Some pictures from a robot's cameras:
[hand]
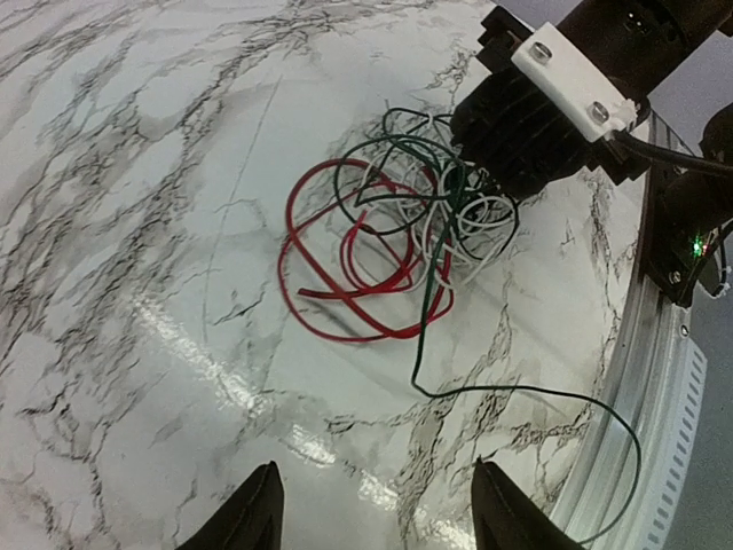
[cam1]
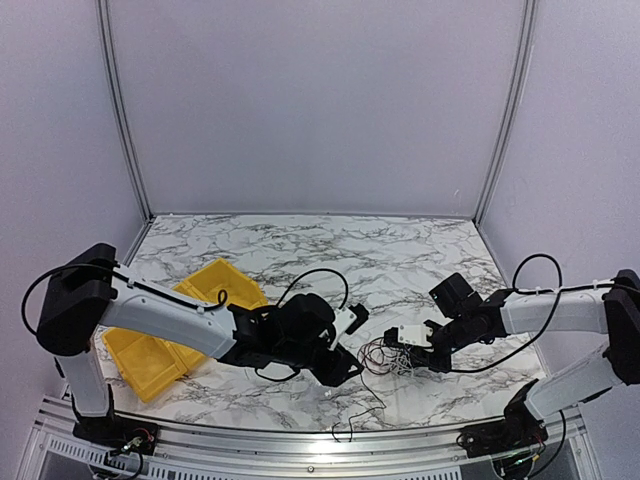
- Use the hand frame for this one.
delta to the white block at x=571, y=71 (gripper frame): 2.4 inches right / 4.2 inches up / 2.1 inches forward
